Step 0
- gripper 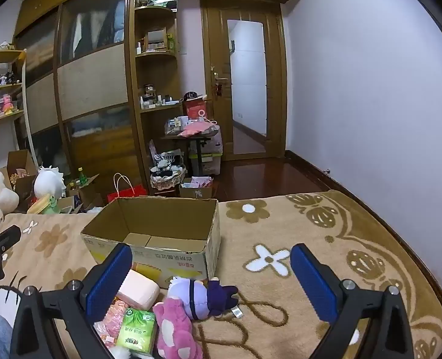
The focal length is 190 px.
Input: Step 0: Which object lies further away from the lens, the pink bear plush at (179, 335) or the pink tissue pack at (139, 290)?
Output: The pink tissue pack
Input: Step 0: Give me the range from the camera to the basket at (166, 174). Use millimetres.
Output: 1350 mm
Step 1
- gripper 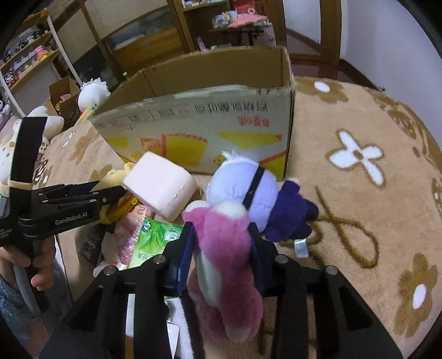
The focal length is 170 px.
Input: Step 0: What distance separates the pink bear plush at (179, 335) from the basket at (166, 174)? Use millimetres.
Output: 1253 mm
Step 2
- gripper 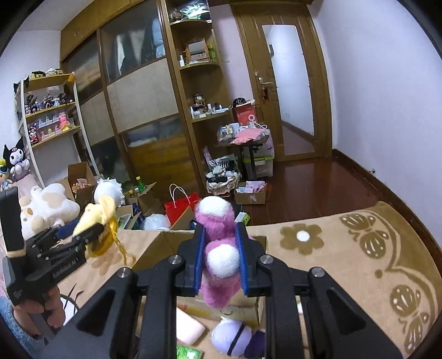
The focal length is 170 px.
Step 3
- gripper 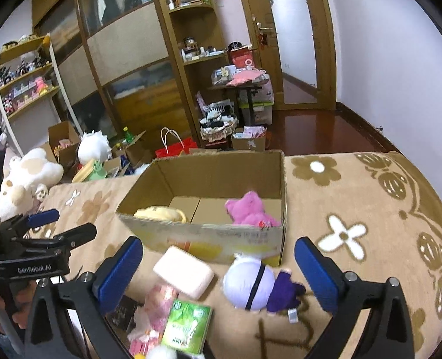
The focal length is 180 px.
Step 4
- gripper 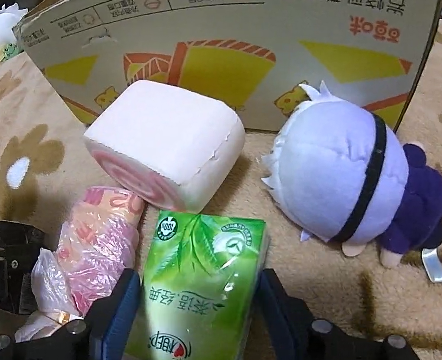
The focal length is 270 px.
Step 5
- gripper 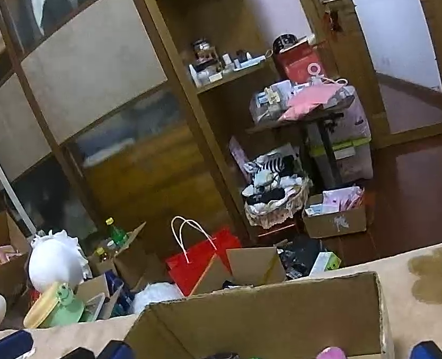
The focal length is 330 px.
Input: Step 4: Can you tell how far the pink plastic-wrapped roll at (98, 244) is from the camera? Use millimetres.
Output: 132 mm
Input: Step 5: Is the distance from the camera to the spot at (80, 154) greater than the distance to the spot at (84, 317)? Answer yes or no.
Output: Yes
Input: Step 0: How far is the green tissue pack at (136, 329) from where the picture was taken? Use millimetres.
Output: 188 mm
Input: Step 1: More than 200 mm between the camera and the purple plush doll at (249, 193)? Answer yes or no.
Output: No
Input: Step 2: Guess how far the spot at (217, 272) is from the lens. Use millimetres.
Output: 88 mm
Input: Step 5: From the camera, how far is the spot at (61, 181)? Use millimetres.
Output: 1658 mm
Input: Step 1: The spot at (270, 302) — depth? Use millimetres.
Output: 123 mm
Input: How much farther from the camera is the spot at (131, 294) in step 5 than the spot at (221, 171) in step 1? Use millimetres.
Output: 960 mm
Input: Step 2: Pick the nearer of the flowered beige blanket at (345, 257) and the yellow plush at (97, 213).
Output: The yellow plush
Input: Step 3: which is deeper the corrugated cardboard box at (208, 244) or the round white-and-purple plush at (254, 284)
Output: The corrugated cardboard box
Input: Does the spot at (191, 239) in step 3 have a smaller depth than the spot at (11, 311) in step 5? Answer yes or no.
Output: Yes
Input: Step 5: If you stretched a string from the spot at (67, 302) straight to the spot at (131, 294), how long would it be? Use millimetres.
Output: 298 mm
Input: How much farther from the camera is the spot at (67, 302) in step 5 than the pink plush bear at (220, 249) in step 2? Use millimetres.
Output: 760 mm
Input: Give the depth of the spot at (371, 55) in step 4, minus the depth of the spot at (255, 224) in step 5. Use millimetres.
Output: -1193 mm
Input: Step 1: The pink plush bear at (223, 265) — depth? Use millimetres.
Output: 93 mm
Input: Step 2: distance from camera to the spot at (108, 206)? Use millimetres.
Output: 210 mm
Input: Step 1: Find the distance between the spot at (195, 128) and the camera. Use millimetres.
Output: 145 mm
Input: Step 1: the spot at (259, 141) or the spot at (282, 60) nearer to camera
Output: The spot at (259, 141)
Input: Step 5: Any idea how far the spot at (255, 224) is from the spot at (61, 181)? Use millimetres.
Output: 1097 mm
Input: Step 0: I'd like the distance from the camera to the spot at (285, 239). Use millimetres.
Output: 389 mm
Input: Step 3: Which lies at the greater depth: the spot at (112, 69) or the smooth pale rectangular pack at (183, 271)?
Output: The spot at (112, 69)
